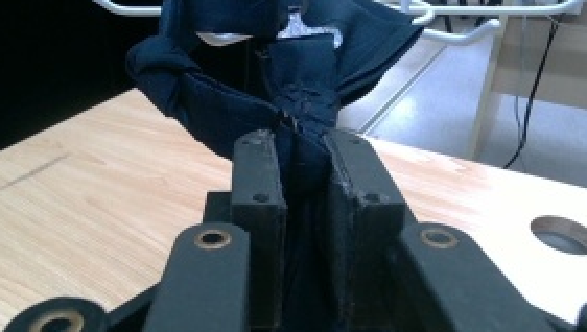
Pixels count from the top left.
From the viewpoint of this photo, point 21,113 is 105.4 centimetres away.
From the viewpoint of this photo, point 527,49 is 132.8 centimetres away.
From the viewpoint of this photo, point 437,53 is 273.8 centimetres away.
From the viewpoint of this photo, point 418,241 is 7.3 centimetres away.
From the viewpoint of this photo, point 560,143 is 181.3 centimetres away.
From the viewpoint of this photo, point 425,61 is 260.1 centimetres away.
